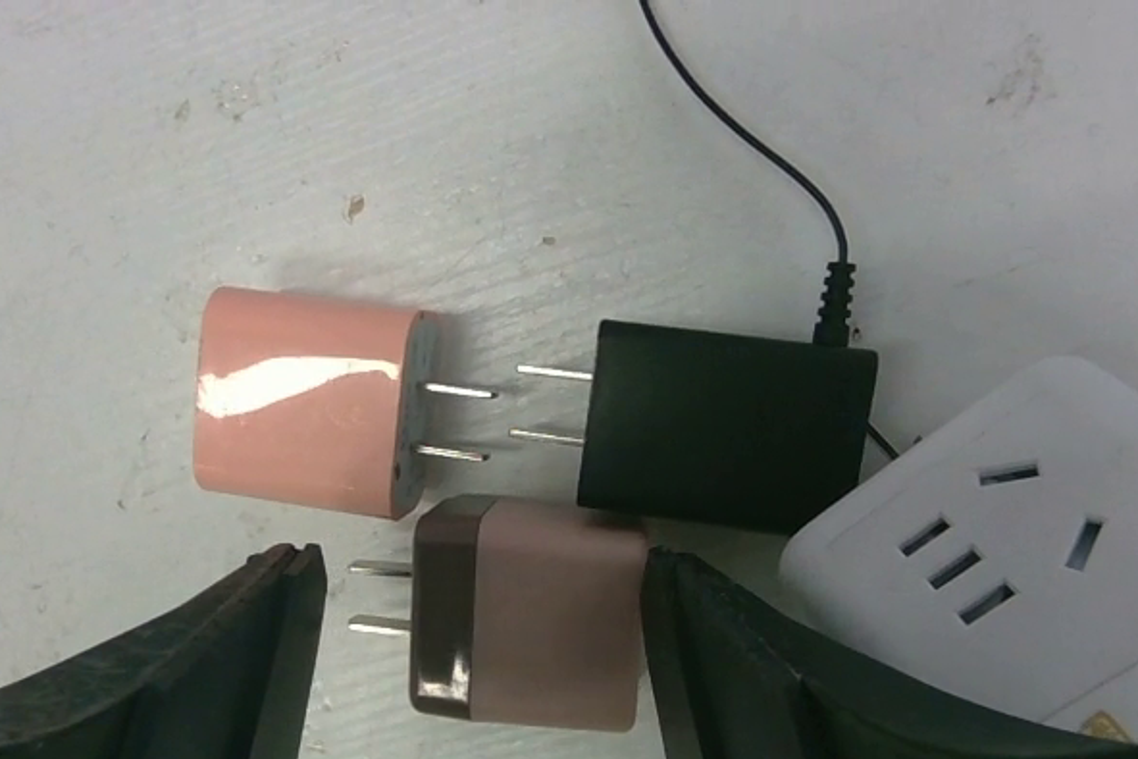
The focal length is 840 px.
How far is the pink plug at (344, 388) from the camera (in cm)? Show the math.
Actual size ≈ 4.0 cm
Endpoints: (328, 510), (356, 304)
Apparent size = √((356 - 328)² + (510 - 304)²) = 208 px
Depth = focal length × actual size / apparent size = 840 × 4.0 / 208 = 16.2 cm
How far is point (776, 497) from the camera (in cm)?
14.8
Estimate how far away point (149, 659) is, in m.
0.090
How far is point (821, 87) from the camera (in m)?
0.160
